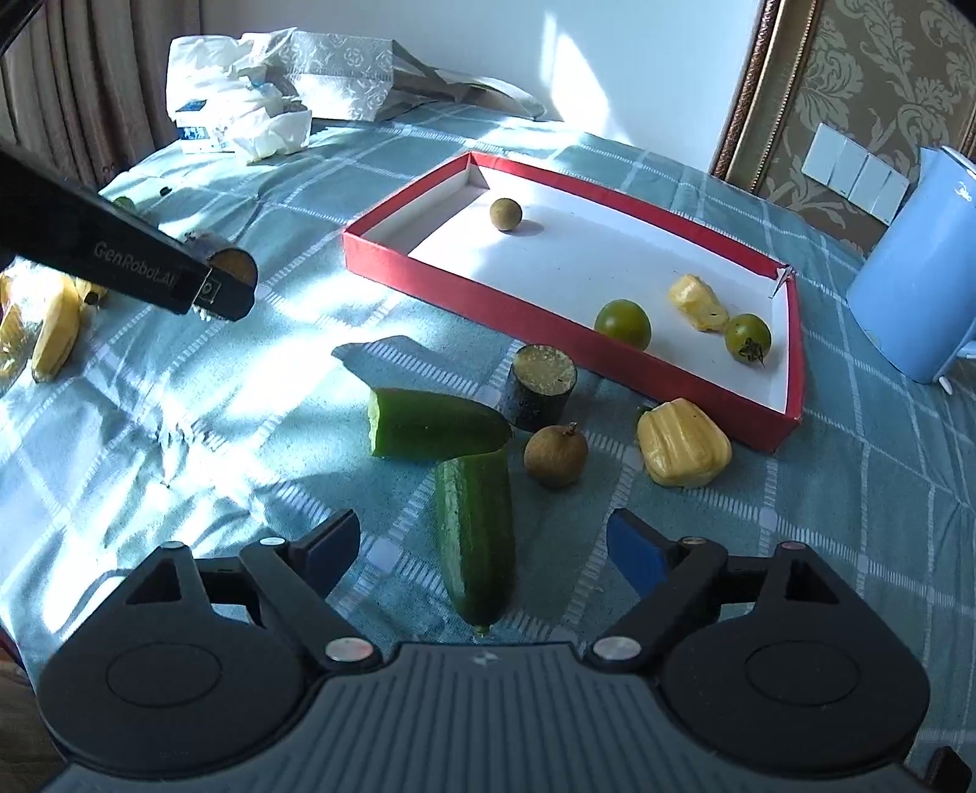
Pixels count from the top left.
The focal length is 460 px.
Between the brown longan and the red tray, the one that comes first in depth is the brown longan.
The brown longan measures 32 millimeters across.
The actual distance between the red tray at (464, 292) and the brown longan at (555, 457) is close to 116 millimeters.
